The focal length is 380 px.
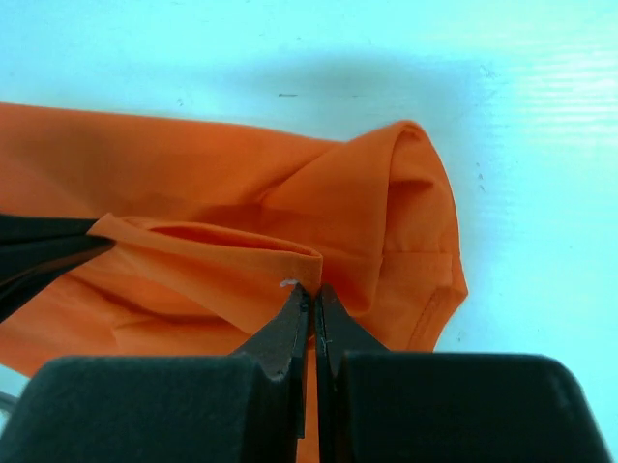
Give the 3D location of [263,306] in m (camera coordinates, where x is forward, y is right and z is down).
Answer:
(0.171, -0.020, 0.034)

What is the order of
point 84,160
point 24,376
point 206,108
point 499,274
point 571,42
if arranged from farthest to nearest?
point 24,376 → point 84,160 → point 206,108 → point 499,274 → point 571,42

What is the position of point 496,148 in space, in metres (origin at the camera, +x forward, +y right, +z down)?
(0.157, 0.078, -0.035)

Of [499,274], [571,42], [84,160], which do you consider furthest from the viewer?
[84,160]

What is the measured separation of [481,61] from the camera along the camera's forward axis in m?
0.150

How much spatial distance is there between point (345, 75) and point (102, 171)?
0.506ft

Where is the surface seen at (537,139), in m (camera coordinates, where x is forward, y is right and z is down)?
(0.151, 0.092, -0.037)

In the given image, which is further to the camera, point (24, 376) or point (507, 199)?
point (24, 376)

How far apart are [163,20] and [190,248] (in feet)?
0.387

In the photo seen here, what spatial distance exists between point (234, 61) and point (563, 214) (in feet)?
0.537

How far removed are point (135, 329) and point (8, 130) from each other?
0.149 m

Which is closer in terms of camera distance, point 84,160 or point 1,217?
point 1,217

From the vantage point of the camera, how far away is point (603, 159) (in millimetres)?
145

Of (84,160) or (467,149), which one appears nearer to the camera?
(467,149)

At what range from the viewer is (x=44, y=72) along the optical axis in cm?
22.9

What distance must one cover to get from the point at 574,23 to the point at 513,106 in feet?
0.108

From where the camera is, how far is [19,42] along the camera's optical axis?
0.229 m

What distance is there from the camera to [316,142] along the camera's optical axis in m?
0.178

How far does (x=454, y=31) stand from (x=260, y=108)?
9.2 cm

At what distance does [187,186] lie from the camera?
0.207 meters

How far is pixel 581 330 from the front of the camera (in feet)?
0.543

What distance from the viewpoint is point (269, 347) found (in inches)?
3.36

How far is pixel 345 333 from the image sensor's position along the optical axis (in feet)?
0.307
